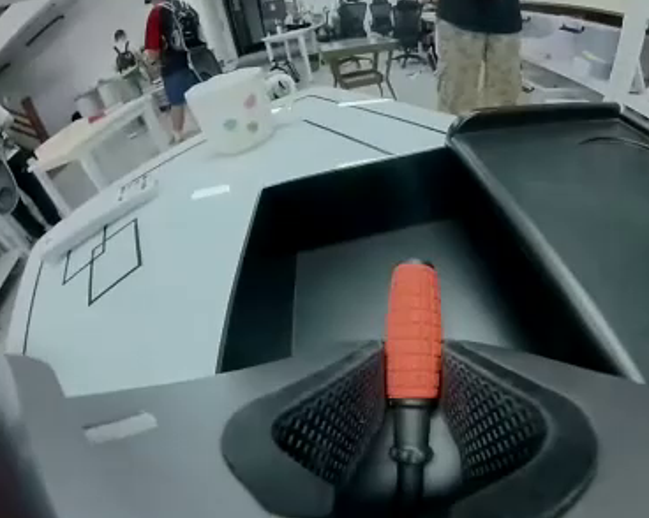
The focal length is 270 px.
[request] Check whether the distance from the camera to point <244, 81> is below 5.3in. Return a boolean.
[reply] false
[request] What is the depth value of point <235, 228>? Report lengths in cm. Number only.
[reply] 27.5
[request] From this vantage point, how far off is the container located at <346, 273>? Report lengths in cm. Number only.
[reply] 19.4
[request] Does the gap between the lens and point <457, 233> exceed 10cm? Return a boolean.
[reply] true
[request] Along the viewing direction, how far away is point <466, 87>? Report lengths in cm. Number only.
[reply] 99.2
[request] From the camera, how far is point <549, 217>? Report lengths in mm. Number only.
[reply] 95
